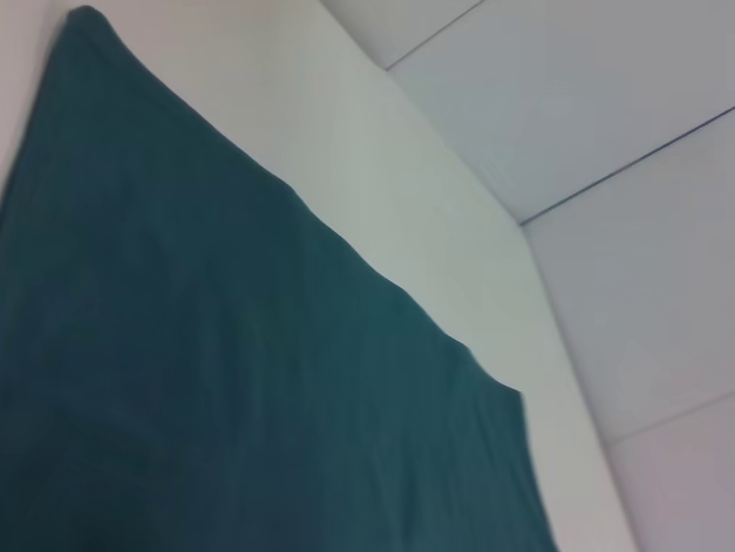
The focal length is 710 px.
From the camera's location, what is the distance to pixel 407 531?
1.417 feet

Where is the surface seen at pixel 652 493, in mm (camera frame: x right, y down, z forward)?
(335, 257, 851)

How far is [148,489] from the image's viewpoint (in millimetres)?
288

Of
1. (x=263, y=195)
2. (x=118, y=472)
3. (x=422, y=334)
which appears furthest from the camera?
(x=422, y=334)

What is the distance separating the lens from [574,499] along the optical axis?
0.73 meters

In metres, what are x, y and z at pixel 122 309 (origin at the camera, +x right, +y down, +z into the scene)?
(-0.111, 0.015, 0.324)

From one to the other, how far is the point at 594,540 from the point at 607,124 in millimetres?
553

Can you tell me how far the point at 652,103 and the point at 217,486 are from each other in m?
0.85

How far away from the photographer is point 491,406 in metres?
0.65

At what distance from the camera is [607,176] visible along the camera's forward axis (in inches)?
41.81

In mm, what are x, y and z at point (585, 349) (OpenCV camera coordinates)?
(299, 102, 987)

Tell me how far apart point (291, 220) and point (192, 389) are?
0.19 meters

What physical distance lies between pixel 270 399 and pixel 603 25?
0.70 meters

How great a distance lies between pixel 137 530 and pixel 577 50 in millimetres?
805

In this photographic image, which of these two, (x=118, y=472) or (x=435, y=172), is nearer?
(x=118, y=472)

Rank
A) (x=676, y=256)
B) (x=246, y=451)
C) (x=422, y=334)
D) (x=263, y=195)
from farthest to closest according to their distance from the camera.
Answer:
(x=676, y=256) > (x=422, y=334) > (x=263, y=195) > (x=246, y=451)

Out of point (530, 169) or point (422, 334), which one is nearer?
point (422, 334)

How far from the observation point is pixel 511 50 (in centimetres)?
89.0

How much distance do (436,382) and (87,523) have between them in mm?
352

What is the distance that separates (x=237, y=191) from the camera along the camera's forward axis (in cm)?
45.6

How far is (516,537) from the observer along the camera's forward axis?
1.821 feet

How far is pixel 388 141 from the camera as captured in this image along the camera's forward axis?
0.78m
